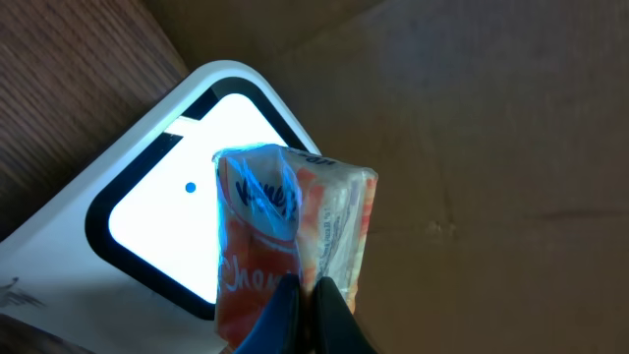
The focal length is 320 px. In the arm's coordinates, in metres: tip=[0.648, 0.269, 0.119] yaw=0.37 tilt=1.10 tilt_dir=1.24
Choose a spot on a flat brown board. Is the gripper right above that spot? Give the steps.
Flat brown board: pixel (491, 147)
Spot straight below the gripper: (206, 288)
Error right in the picture ≈ 0.106 m
Error up in the picture ≈ 0.072 m
Picture right, in the arm's axes = (cos(yaw), sin(yaw)) = (cos(0.37), sin(0.37)) = (0.932, 0.362)
Picture up, in the arm's axes = (-sin(yaw), cos(yaw)) = (-0.362, 0.932)
Move = error right * picture right + error up * picture up = 0.106 * (0.932, 0.362) + 0.072 * (-0.362, 0.932) = (0.073, 0.105) m
Target = tip + move = (0.648, 0.269) + (0.073, 0.105) = (0.721, 0.374) m
Distance to move = sqrt(0.073^2 + 0.105^2) = 0.128 m
Lined up (within 0.02 m)? 0.128 >= 0.02, so no
